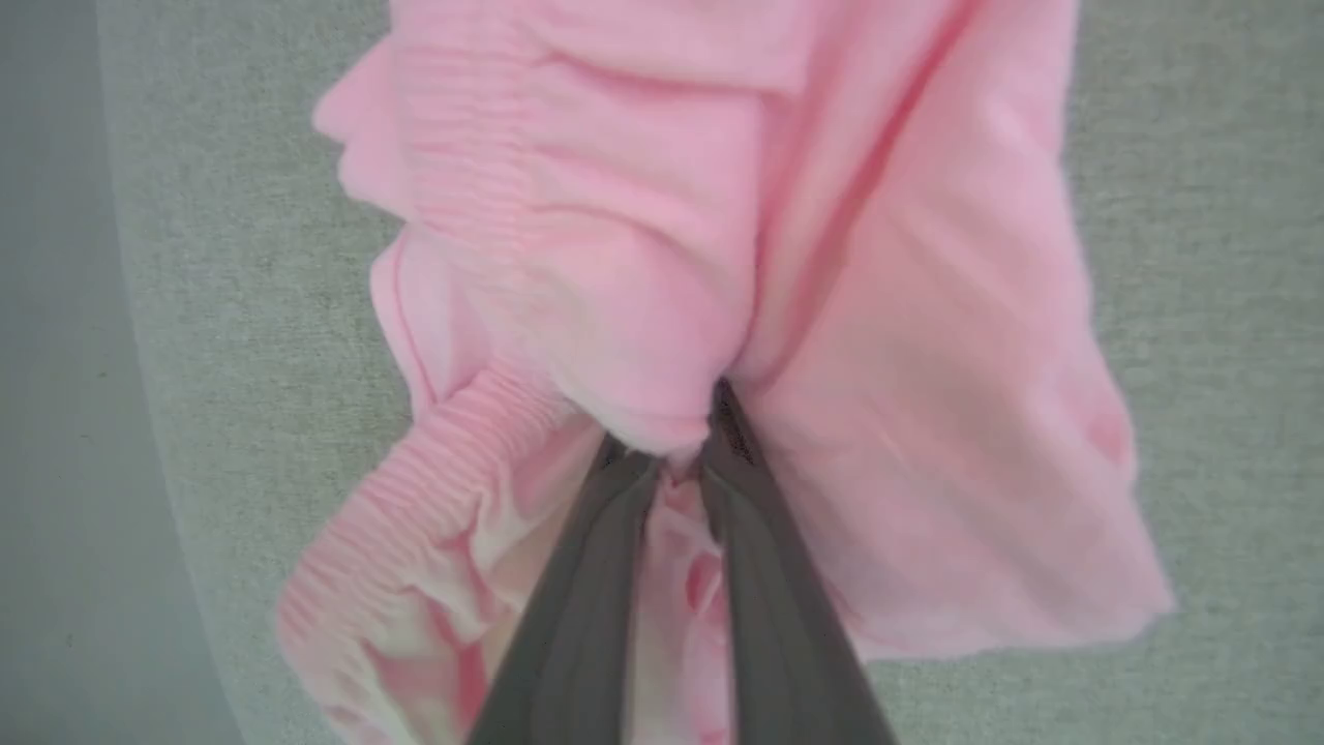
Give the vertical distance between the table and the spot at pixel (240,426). 0.0 cm
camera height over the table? 11.2 cm
